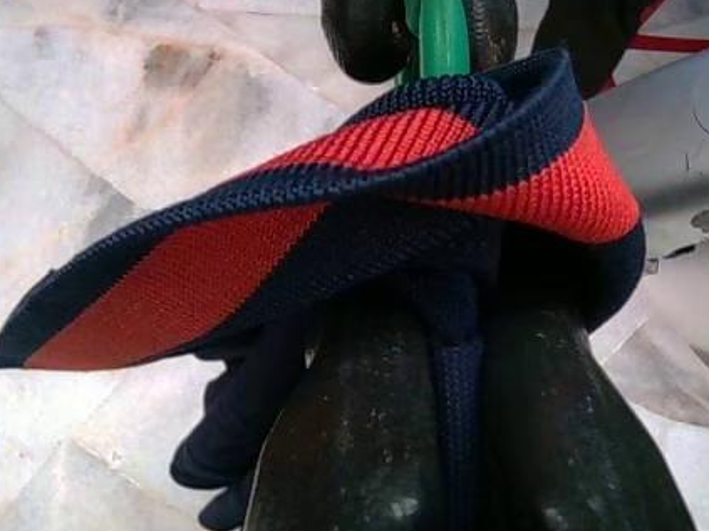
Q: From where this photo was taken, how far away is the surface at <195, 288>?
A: 7.3 cm
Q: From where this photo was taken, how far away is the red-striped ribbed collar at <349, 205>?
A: 6.2 cm
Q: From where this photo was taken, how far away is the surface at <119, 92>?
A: 102.0 cm
